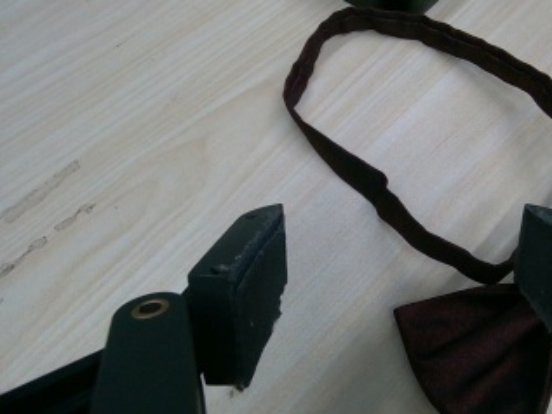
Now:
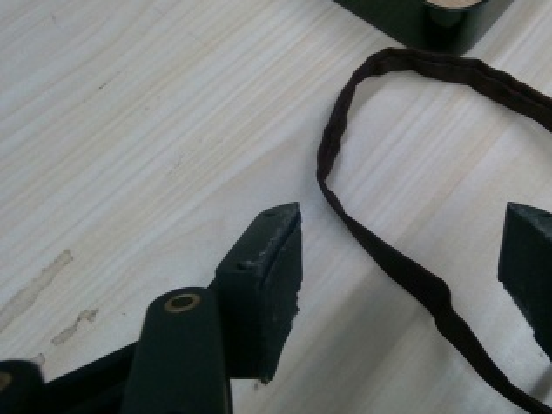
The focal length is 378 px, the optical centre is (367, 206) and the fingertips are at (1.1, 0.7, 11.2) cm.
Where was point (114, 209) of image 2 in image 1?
[118, 131]
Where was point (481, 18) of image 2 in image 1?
out of view
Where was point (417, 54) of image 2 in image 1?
[372, 12]
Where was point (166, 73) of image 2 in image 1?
[172, 35]
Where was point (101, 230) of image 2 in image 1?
[106, 146]
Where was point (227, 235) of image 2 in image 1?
[207, 151]
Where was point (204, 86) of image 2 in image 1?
[202, 43]
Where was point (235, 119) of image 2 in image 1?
[224, 66]
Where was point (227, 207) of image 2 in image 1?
[210, 129]
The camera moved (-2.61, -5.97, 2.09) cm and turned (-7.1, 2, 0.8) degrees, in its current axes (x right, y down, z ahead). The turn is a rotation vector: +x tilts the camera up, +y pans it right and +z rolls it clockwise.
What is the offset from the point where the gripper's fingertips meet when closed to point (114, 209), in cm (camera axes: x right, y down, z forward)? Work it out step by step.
Match in image 1: (118, 131)
Lens distortion: small
Corrected for the turn = (118, 131) rotated by (7.1, -2, -0.8) degrees = (88, 82)
Disparity in y = 82 - 209 = -127 px
Pixels from centre = 82 - 206 = -124 px
Depth = (focal length · move down - pixels from centre · move ahead) / disparity = (378 · (-5.97) - (-124) · 2.09) / (-127) = (-2256.66 - (-259.16)) / (-127) = -1997.5 / (-127) = 15.7 cm
Right of the camera = (x - centre x) · depth / focal length = (114 - 367) · 15.7 / 378 = -10.5 cm
Down from the camera = (y - centre y) · depth / focal length = (209 - 206) · 15.7 / 378 = 0.1 cm
Offset = (right, down, depth) - fingertips = (-10.5, 0.1, 15.7) - (1.1, 0.7, 11.2) = (-11.6, -0.6, 4.5) cm
If I closed now, would that point be between the fingertips? no
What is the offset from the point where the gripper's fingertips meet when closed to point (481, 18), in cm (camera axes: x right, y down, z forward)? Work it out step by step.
Match in image 1: out of view, so can't triangulate
Depth by eye ≈ 15.8 cm
Right of the camera = (x - centre x) · depth / focal length = (481 - 367) · 15.8 / 378 = 4.8 cm
Down from the camera = (y - centre y) · depth / focal length = (18 - 206) · 15.8 / 378 = -7.9 cm
Offset = (right, down, depth) - fingertips = (4.8, -7.9, 15.8) - (1.1, 0.7, 11.2) = (3.7, -8.6, 4.6) cm
If I closed now, would that point be between the fingertips? no
